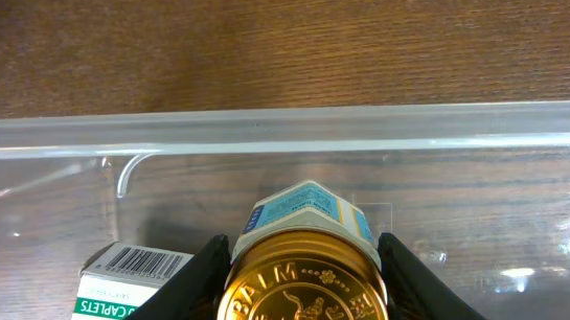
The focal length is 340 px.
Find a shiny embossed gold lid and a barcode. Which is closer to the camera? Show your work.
Shiny embossed gold lid: at (304, 277), depth ~ 7.1 cm
Barcode: at (140, 263), depth ~ 13.8 cm
Comparison: 7.1 < 13.8
Closer: shiny embossed gold lid
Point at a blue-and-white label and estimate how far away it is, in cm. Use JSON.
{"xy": [308, 196], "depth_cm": 11.0}
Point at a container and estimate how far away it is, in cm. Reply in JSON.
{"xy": [498, 183], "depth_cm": 14.8}
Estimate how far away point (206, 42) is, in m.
0.15
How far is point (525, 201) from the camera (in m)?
0.15
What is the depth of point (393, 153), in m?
0.15
